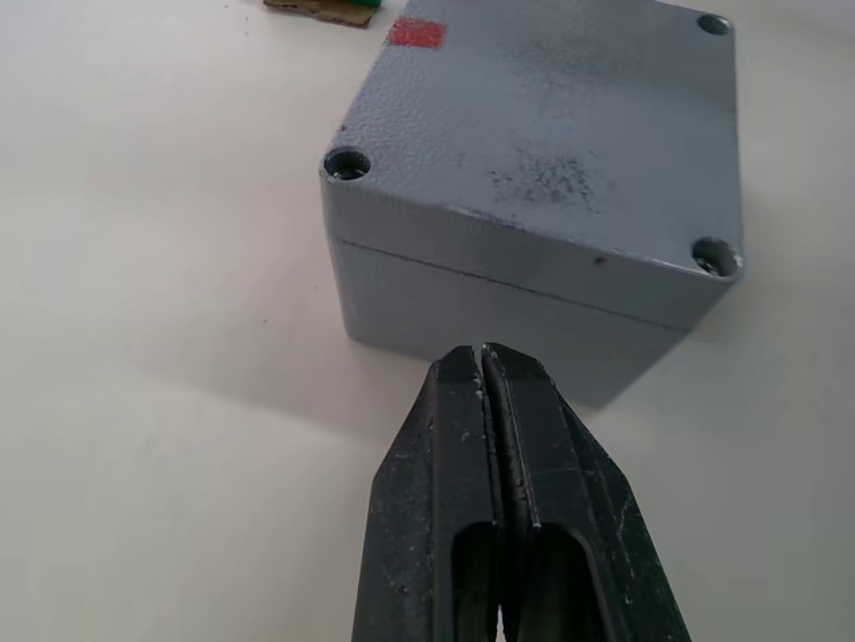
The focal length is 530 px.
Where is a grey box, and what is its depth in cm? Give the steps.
Pixel: (529, 170)
Endpoints: (323, 202), (739, 202)
Size in pixels = 739 - 323 = 416 px
Physical size ≈ 6.5 cm
Distance from the camera = focal length * physical size / size in pixels = 530 * 6.5 / 416 = 8.3 cm
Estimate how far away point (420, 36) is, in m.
0.099
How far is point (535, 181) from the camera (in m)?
0.082
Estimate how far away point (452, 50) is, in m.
0.098
